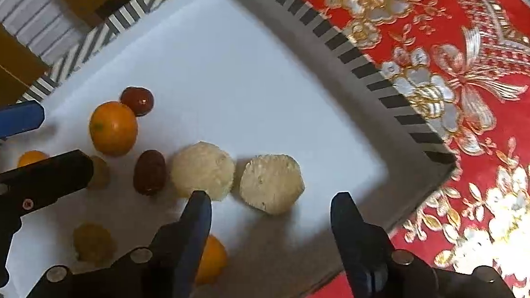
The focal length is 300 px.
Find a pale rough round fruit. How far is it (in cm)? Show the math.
Location: (272, 183)
Edges: (244, 170), (301, 194)
Size in the image = √((301 − 244)² + (194 − 170)²) = 62 px
Physical size ≈ 3.1 cm
Distance = focal length × physical size / size in the image = 300 × 3.1 / 62 = 15.0 cm
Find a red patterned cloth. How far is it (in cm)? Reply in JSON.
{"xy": [510, 95], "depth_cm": 15.7}
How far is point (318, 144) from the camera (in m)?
0.168
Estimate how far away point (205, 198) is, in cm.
11.2
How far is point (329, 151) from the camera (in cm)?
16.6
